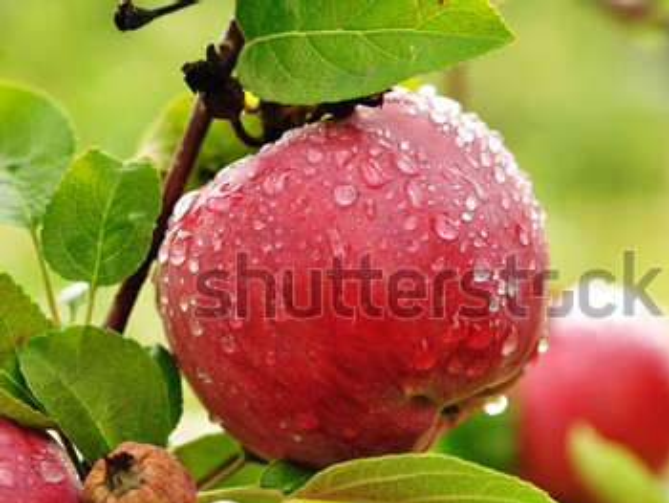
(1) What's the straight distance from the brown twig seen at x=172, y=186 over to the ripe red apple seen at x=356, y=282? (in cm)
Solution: approx 5.2 cm
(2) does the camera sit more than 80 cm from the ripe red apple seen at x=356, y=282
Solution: nope
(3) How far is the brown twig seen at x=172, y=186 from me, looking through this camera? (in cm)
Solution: Looks like 46.7 cm.
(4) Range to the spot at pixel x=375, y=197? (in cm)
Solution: Maybe 44.3 cm.
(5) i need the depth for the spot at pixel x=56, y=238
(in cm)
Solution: Roughly 46.0 cm.
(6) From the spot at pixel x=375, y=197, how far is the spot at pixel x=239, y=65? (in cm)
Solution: It's about 4.0 cm.
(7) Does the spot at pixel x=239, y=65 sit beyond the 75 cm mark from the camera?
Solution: nope
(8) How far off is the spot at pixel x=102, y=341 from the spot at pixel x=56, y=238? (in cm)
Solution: ~2.9 cm
